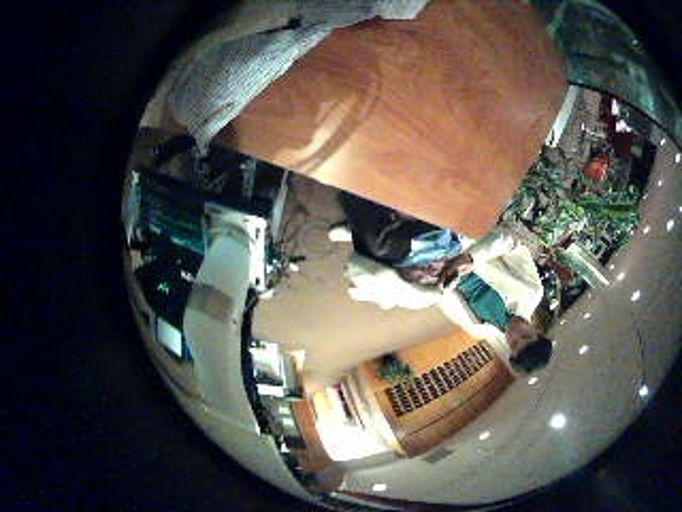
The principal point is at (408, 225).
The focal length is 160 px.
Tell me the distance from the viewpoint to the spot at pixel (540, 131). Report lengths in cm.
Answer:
29.7 centimeters
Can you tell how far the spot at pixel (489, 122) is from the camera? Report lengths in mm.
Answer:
234 millimeters
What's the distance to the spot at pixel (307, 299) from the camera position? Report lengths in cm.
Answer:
134.0 centimeters
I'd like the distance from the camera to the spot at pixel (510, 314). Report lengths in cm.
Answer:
65.4 centimeters
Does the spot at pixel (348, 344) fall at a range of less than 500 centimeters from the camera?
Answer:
Yes
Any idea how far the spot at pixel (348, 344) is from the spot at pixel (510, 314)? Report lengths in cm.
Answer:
287.4 centimeters
